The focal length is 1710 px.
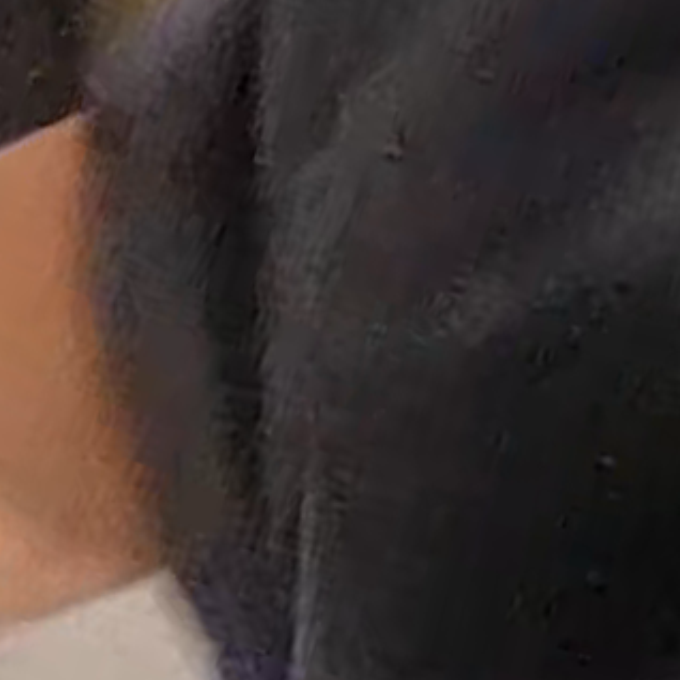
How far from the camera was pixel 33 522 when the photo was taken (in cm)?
27.3

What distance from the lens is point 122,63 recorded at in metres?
1.507

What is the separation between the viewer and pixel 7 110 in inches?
62.37

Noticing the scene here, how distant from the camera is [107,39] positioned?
149.1 centimetres

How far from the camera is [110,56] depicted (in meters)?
1.507

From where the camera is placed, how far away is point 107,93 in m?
1.535

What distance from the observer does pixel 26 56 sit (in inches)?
60.45

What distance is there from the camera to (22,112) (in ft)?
5.176
